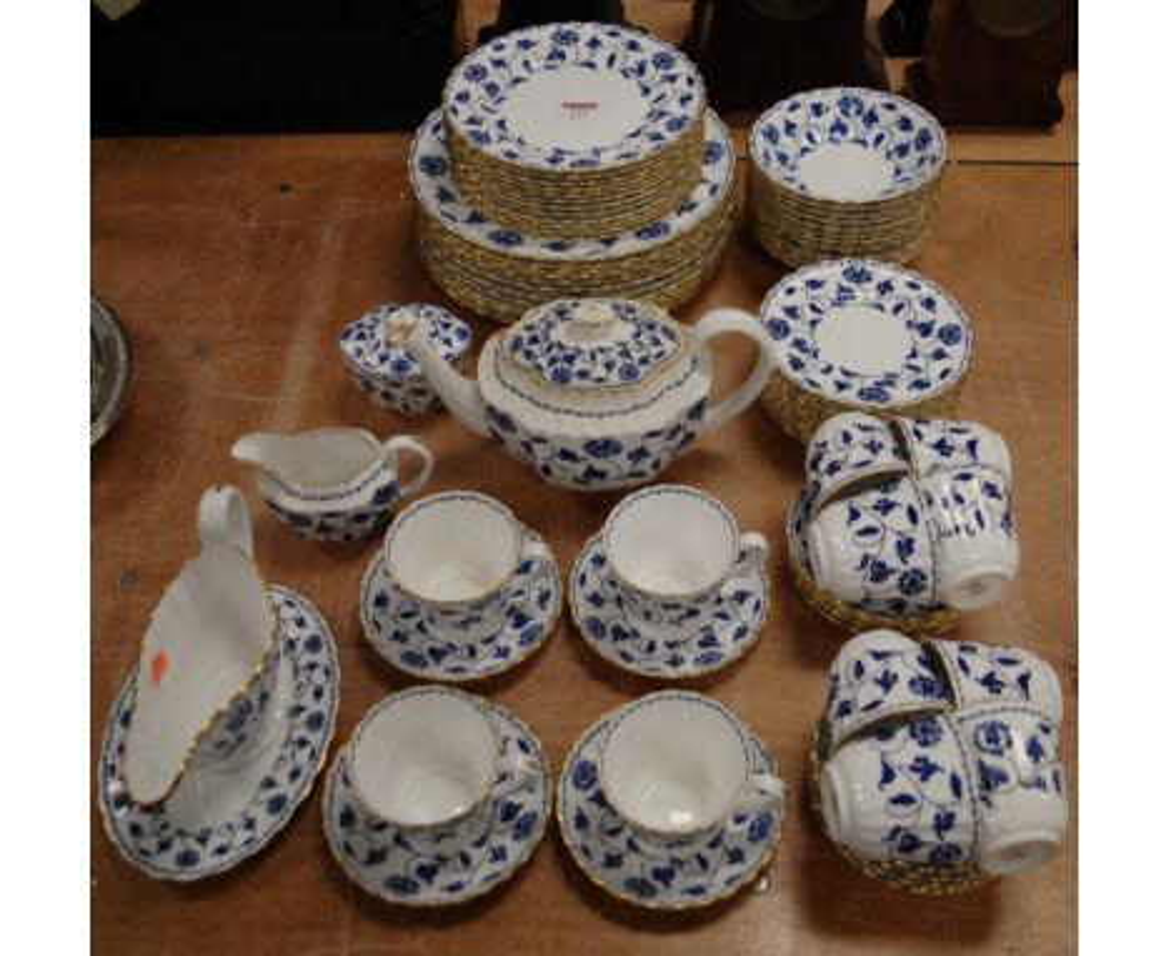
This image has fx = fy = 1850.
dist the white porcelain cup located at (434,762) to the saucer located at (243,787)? approx. 0.12 metres
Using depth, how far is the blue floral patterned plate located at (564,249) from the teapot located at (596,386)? approx. 0.16 metres
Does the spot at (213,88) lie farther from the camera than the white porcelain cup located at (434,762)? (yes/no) yes
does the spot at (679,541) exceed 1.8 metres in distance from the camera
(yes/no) no
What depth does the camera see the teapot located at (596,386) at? approx. 1.28 metres
